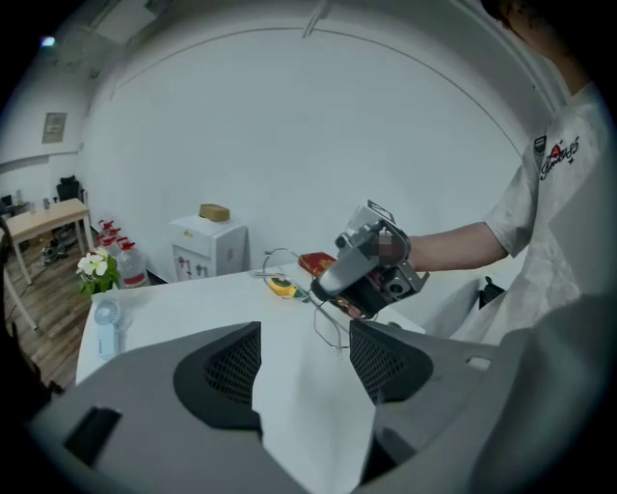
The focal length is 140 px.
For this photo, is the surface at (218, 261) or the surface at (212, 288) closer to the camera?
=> the surface at (212, 288)
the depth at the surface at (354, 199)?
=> about 73.7 centimetres
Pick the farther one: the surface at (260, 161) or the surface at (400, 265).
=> the surface at (260, 161)
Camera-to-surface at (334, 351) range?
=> about 31.6 centimetres
